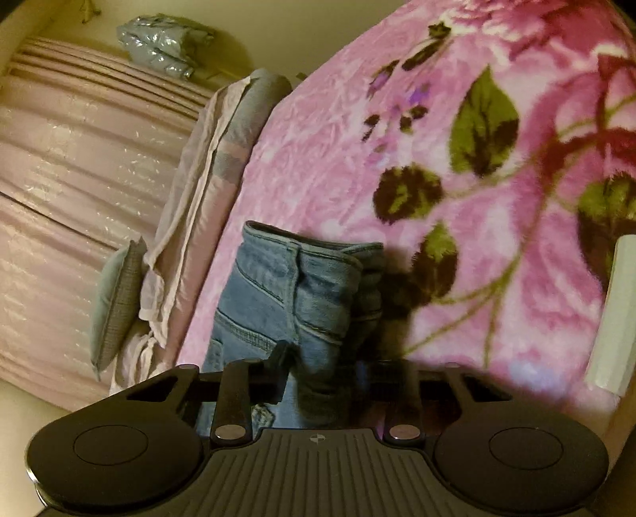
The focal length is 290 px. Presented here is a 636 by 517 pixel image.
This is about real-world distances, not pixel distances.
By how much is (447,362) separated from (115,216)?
199.3 cm

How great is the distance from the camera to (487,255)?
0.106 metres

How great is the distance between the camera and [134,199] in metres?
1.583

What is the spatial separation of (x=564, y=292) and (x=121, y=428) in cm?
13.2

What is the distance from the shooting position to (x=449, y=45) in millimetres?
157

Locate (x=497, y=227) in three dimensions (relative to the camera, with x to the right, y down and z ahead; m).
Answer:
(0.074, -0.020, 0.104)

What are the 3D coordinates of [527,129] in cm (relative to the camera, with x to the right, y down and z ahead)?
(9.5, -6.6, 9.7)

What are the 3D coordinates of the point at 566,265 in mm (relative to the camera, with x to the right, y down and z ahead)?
(85, -3, 74)

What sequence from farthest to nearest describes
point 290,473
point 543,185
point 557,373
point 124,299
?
point 124,299 > point 543,185 > point 557,373 > point 290,473

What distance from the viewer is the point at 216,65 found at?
5.146ft

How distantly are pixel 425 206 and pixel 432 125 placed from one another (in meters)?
0.060

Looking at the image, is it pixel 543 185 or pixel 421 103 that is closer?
pixel 543 185

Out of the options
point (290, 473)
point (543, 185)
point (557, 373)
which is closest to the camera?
point (290, 473)

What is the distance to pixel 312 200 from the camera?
28.0cm

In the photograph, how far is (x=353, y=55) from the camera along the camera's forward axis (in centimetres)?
33.8

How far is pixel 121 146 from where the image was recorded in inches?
57.43

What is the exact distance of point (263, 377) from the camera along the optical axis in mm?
91

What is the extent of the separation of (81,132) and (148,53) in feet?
2.171

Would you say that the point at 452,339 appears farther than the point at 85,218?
No

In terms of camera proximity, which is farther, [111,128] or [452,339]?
[111,128]

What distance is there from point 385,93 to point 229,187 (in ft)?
1.835

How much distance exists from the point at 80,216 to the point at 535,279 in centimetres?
210.7

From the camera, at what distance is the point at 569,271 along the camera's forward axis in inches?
2.87
